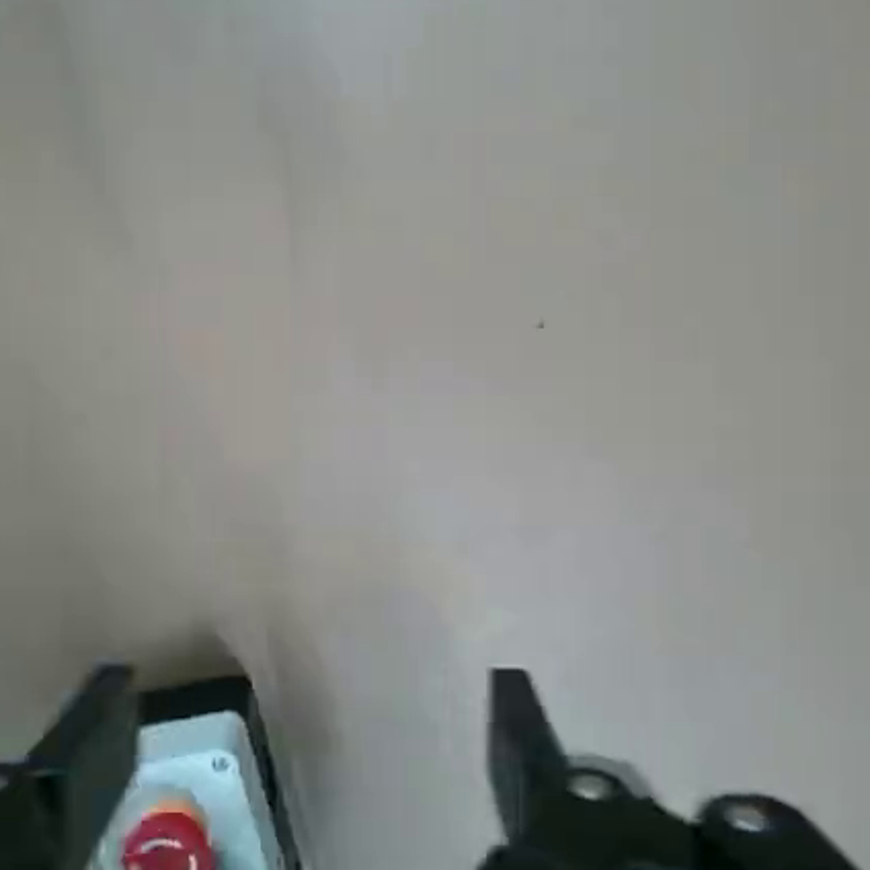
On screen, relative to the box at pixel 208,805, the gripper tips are higher.
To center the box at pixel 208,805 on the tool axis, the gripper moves 0.060 metres left and 0.133 metres down.
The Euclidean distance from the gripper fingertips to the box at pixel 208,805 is 0.227 metres.
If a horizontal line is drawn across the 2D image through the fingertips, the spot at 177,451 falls above it.
